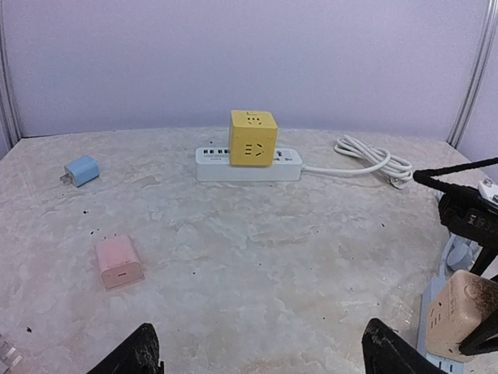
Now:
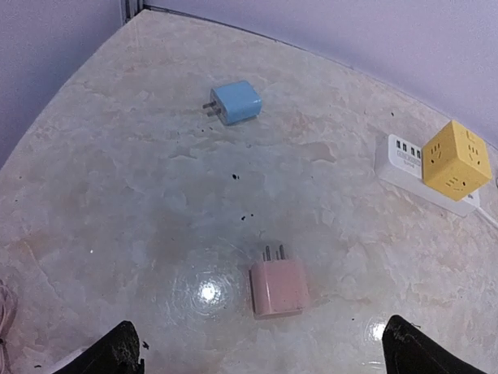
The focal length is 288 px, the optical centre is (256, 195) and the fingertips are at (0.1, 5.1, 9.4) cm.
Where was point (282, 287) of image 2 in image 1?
[112, 252]
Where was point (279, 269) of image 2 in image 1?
[108, 243]
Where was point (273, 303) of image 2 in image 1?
[106, 263]
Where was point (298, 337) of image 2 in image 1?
[145, 296]
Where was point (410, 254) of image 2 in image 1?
[242, 218]
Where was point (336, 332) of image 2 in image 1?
[181, 286]
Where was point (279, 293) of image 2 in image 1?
[110, 256]
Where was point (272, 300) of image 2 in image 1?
[105, 261]
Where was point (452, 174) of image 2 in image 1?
[242, 143]
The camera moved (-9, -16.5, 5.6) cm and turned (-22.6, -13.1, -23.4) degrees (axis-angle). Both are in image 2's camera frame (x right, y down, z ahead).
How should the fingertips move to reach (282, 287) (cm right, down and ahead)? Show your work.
Match in image 1: (112, 252)
Lens distortion: noticeable, but triangulation still works here
With the camera's turn undone = (112, 252) rotated by (22.6, 13.1, 23.4) degrees = (195, 93)
Disparity in y = 93 - 287 = -194 px
Pixels from centre = 93 - 195 = -102 px
Depth = (focal length * move down - pixels from centre * move ahead) / disparity = (288 * (-16.5) - (-102) * 5.6) / (-194) = (-4752 - (-571.2)) / (-194) = -4180.8 / (-194) = 21.6 cm
Right of the camera ≈ 2.0 cm
Down from the camera ≈ 7.2 cm
From the fingertips = (right, down, depth) - fingertips = (2.0, 7.2, 21.6) - (0.1, 5.1, 9.4) = (1.9, 2.1, 12.2) cm
If I closed now, would that point be between the fingertips? no
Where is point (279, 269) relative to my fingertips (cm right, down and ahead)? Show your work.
Match in image 1: (108, 243)
Lens distortion: noticeable, but triangulation still works here
With the camera's turn undone = (108, 243) rotated by (22.6, 13.1, 23.4) degrees = (194, 83)
Disparity in y = 83 - 269 = -186 px
Pixels from centre = 83 - 195 = -112 px
Depth = (focal length * move down - pixels from centre * move ahead) / disparity = (288 * (-16.5) - (-112) * 5.6) / (-186) = (-4752 - (-627.2)) / (-186) = -4124.8 / (-186) = 22.2 cm
Right of the camera ≈ 1.7 cm
Down from the camera ≈ 5.9 cm
From the fingertips = (right, down, depth) - fingertips = (1.7, 5.9, 22.2) - (0.1, 5.1, 9.4) = (1.6, 0.8, 12.8) cm
If I closed now, would that point be between the fingertips? no
